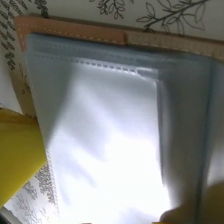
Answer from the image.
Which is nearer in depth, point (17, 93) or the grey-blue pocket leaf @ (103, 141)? grey-blue pocket leaf @ (103, 141)
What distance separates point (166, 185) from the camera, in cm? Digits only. 8.7
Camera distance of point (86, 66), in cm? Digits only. 9.2
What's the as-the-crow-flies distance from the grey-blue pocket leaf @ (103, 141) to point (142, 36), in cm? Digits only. 3.8
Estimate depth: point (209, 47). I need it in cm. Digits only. 6.8
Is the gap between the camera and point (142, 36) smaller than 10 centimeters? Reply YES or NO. YES
